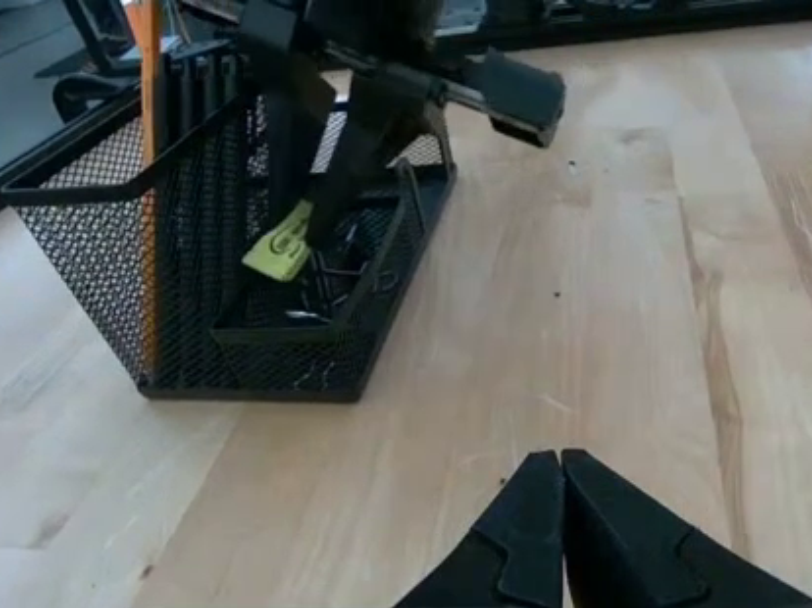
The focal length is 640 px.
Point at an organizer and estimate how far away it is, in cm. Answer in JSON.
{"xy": [220, 334], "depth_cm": 24.4}
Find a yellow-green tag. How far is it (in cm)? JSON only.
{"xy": [277, 255], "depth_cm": 25.5}
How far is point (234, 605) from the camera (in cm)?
19.2
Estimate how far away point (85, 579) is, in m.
0.207
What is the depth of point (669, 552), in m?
0.068
